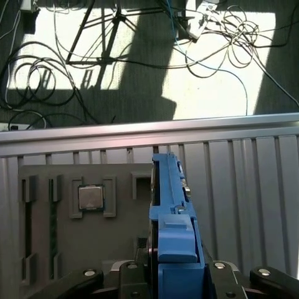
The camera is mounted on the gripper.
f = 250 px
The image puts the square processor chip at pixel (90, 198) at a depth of 34.9 centimetres.
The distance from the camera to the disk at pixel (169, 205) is 13.7 centimetres.
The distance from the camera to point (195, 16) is 124.9 centimetres.
